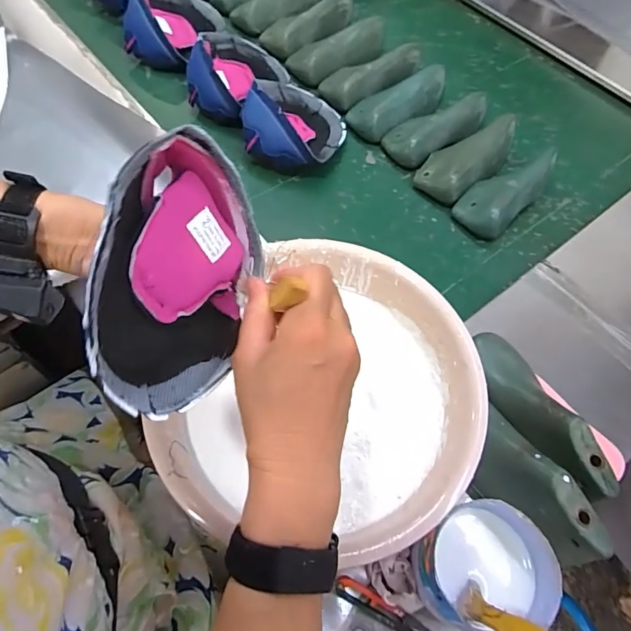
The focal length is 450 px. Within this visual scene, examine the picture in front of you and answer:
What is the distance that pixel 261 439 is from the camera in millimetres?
249

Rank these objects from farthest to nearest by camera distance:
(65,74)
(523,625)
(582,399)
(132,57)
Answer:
(132,57) → (65,74) → (582,399) → (523,625)

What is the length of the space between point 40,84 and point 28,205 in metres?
0.584

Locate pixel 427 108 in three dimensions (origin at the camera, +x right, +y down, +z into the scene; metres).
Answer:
(0.206, -0.380, 0.833)

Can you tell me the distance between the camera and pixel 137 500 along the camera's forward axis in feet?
1.596

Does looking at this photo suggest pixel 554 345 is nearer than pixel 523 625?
No

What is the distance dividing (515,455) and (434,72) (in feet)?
2.319

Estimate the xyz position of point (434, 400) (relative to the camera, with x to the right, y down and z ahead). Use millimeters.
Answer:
(125, 89, 468)

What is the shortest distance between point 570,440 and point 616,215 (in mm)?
491

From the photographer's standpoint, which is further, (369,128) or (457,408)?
(369,128)

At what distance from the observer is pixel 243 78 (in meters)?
0.832

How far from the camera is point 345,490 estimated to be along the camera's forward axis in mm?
416

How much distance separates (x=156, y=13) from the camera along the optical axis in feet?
2.768

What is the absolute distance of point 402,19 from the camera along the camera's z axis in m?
1.032

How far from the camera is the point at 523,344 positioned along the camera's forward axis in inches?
23.96

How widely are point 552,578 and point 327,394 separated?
10.98 inches

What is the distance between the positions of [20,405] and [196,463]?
27.7 cm

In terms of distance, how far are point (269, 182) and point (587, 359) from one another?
53.2 cm

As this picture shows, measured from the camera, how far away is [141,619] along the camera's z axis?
0.382 meters

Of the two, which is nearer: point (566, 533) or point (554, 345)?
point (566, 533)

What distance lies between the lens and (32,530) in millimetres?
267

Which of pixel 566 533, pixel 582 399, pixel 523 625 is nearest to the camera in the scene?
pixel 523 625

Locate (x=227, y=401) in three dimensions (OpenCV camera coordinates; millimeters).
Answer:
(-89, 86, 447)
